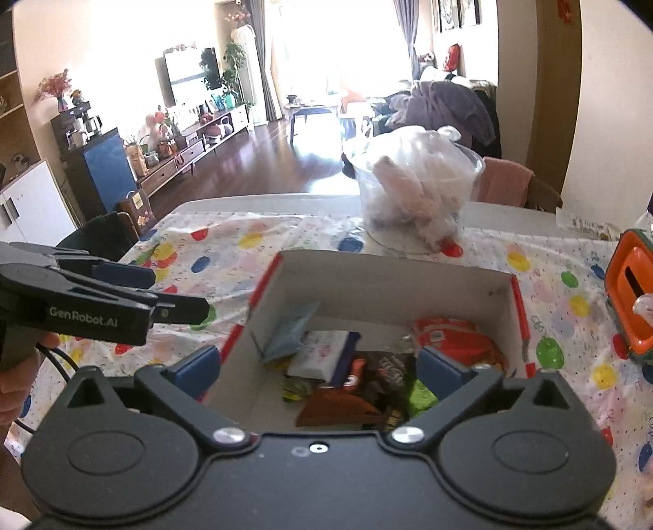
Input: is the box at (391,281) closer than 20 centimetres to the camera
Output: no
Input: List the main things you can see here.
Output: A white and red box of wrapped packets, a clear container with a plastic bag, a spotted tablecloth, an orange item, black gripper parts and a living room behind.
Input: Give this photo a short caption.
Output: Gripper over snacks on dining table
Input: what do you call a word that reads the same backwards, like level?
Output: It's called a palindrome.
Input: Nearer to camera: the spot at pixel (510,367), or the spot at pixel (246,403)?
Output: the spot at pixel (510,367)
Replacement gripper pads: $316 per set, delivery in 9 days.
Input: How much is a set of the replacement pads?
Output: A set of the replacement gripper pads costs $316.
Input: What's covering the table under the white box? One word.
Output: Tablecloth
